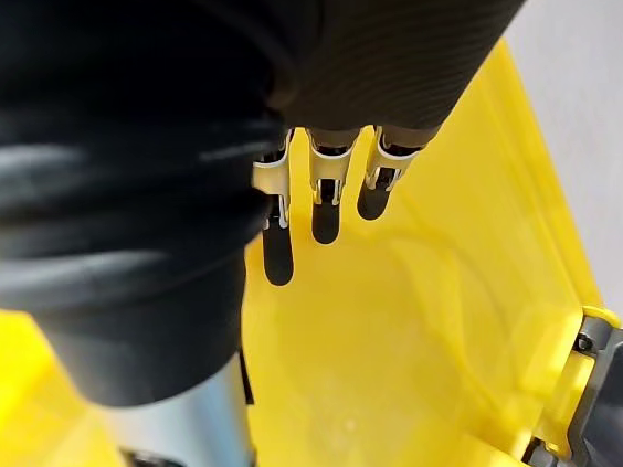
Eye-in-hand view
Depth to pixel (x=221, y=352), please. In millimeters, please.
Roughly 63mm
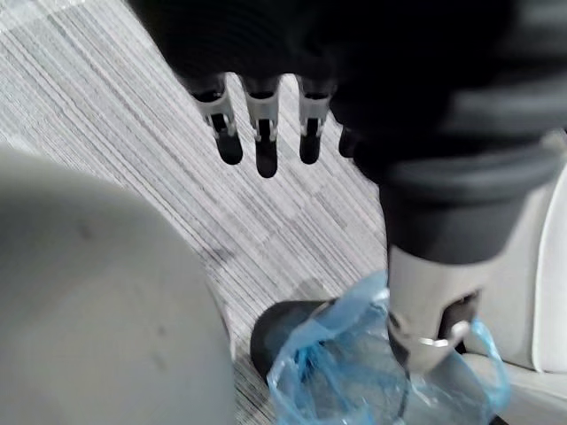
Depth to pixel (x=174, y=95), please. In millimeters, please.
Roughly 585mm
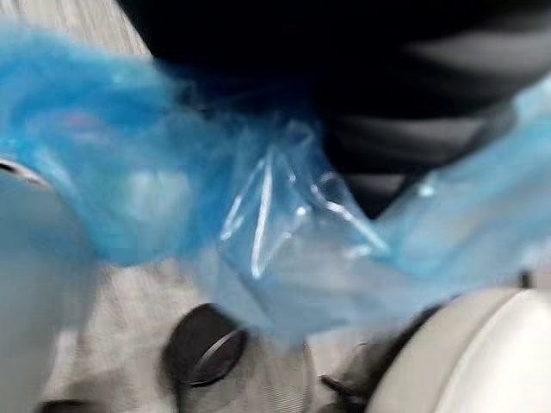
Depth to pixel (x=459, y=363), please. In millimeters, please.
Roughly 564mm
